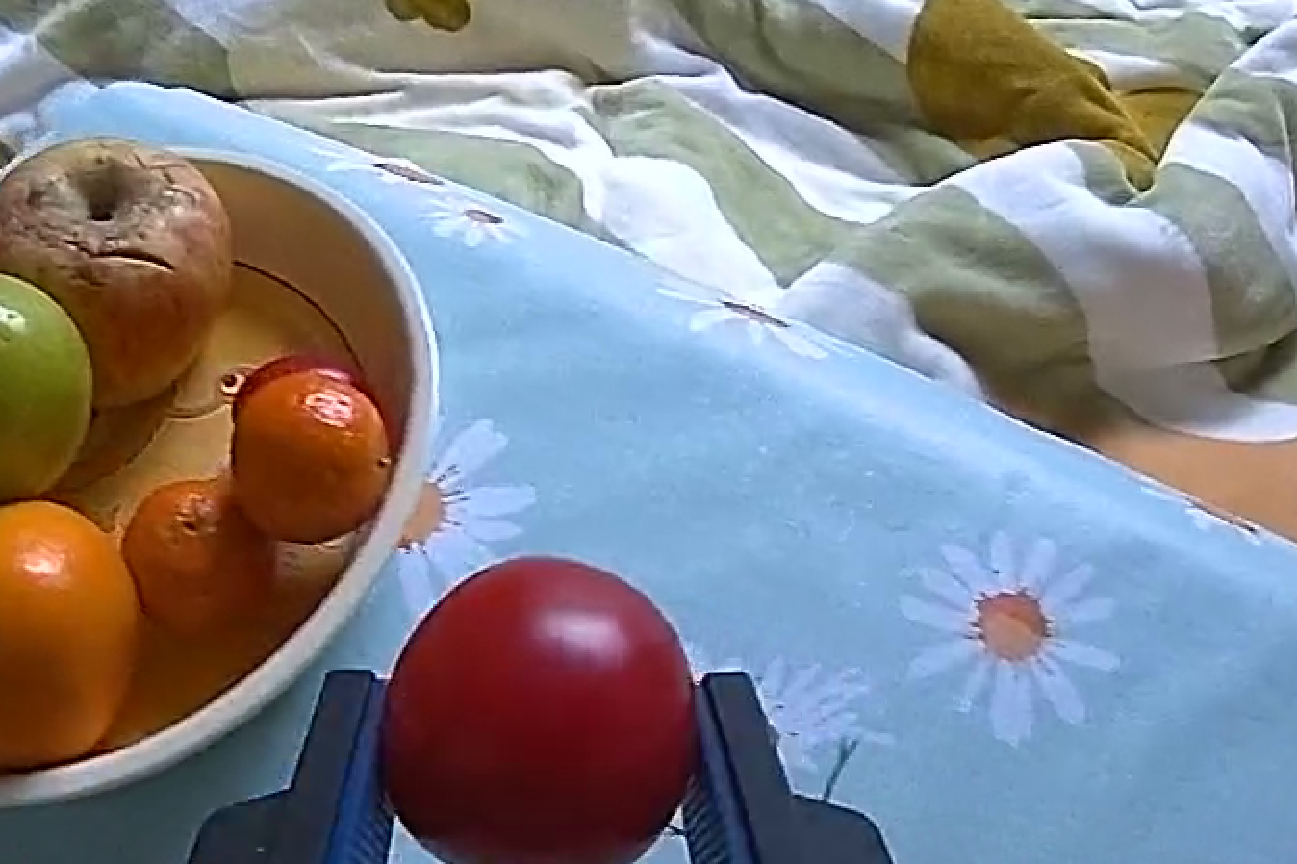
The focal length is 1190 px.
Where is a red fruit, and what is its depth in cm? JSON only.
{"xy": [541, 701], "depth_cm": 10.5}
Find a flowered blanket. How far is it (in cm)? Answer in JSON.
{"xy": [926, 33], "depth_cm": 62.5}
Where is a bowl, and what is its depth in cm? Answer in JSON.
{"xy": [316, 268], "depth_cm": 32.3}
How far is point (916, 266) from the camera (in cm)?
46.8
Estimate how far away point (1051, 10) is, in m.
0.71
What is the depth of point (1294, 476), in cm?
45.2
